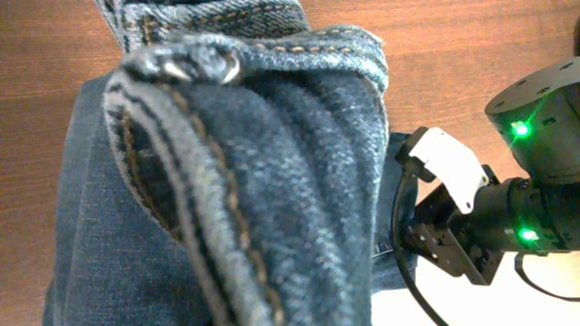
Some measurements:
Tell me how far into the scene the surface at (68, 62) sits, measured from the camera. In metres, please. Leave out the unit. 0.269
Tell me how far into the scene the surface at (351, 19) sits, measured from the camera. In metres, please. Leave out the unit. 0.359
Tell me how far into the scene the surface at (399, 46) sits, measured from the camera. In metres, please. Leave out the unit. 0.379
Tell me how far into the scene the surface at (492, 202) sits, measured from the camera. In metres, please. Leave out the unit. 0.232
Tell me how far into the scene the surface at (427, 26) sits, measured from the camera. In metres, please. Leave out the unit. 0.394
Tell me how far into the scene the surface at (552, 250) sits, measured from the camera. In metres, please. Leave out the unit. 0.206
